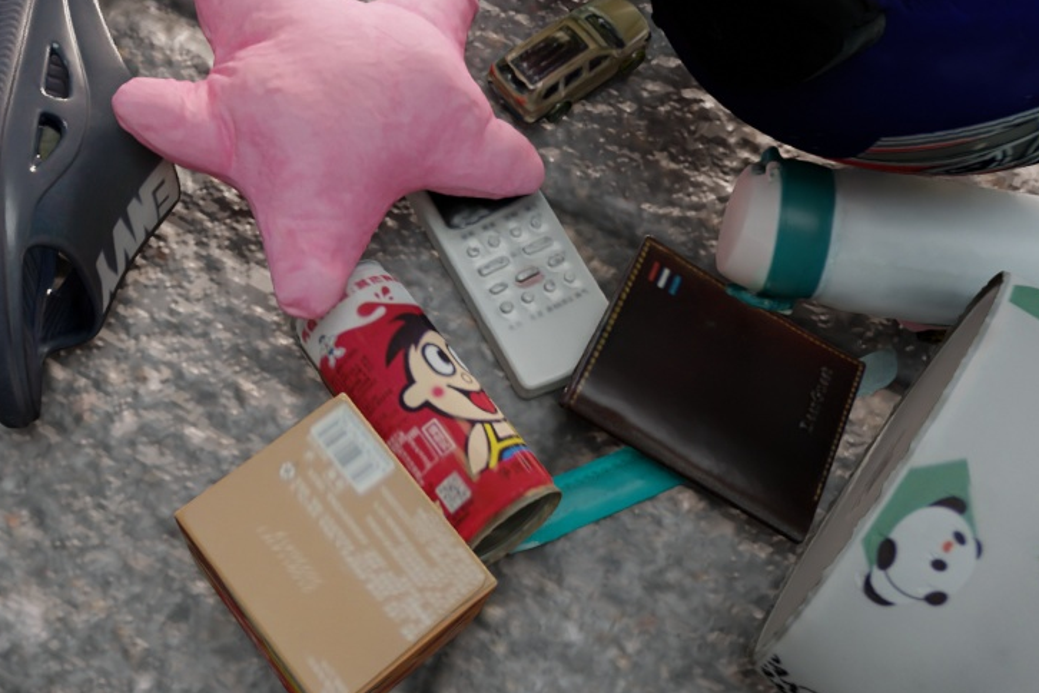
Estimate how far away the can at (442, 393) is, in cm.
55.7
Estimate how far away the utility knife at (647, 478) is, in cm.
59.4
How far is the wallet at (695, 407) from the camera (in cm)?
58.9
